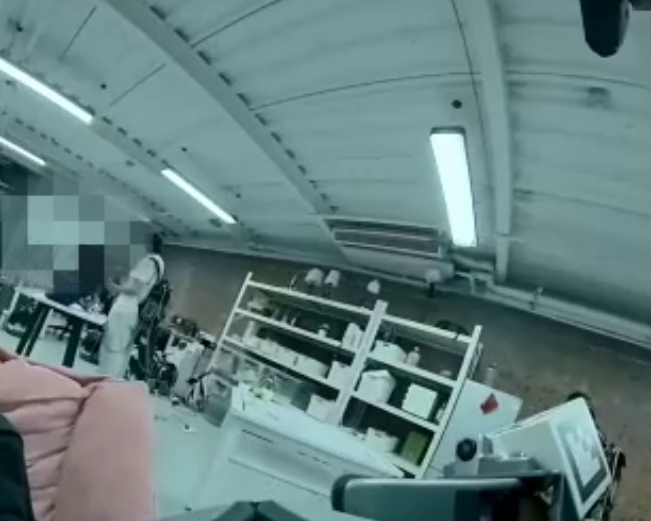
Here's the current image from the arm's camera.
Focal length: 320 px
- real distance the surface at column 539, row 281 to the surface at column 435, row 205: 1.5 m.
- the surface at column 101, row 105 distance from viewpoint: 3.3 m.
- nearest pick (the surface at column 349, row 54, the surface at column 145, row 407): The surface at column 145, row 407.
- the surface at column 39, row 507 or the surface at column 539, row 281 nearer camera: The surface at column 39, row 507.
